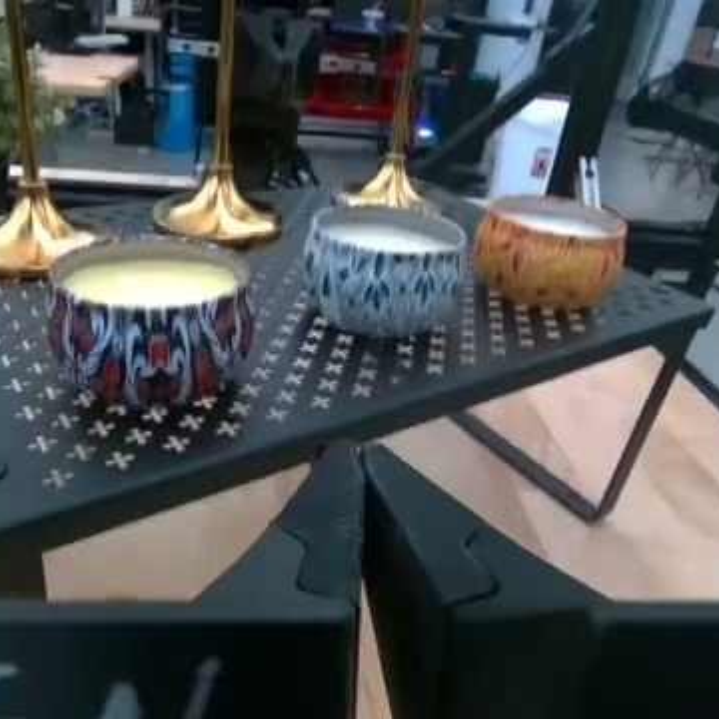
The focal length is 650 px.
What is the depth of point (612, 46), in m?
0.697
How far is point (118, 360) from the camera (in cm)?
17.1
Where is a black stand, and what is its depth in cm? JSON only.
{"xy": [540, 476], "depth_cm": 39.6}
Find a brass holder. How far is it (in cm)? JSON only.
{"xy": [210, 216], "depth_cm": 31.4}
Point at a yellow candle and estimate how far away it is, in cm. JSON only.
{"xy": [126, 282], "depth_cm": 18.8}
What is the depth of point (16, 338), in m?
0.219
